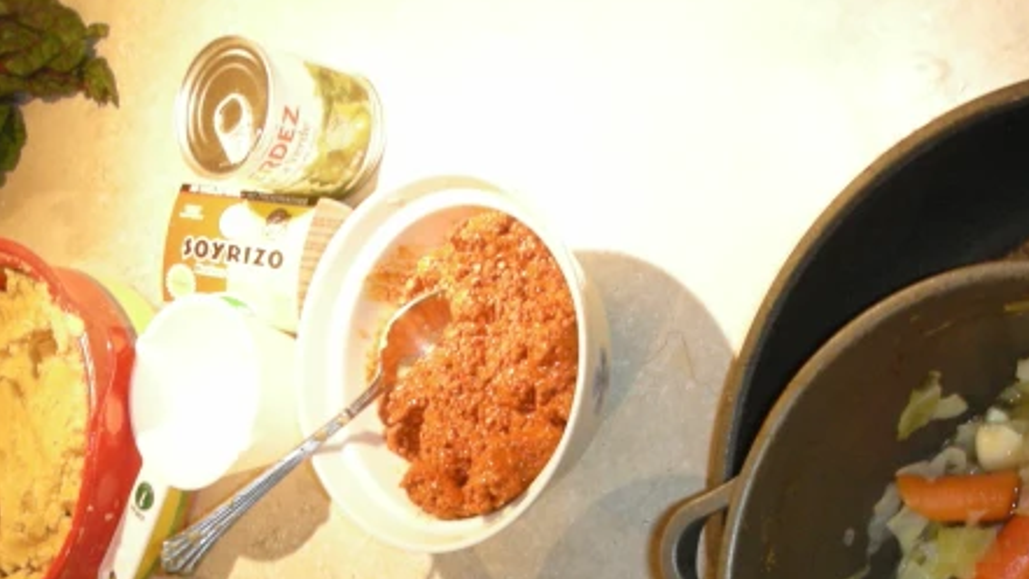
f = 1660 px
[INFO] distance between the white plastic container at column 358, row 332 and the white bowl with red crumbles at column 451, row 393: 5.2cm
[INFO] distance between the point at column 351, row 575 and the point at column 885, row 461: 28.4cm
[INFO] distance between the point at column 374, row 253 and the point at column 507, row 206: 6.4cm
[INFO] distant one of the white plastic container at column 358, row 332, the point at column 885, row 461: the white plastic container at column 358, row 332
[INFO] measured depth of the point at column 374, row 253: 69.0cm
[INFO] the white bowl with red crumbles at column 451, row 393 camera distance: 67.8cm
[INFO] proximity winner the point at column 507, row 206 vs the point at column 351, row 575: the point at column 507, row 206
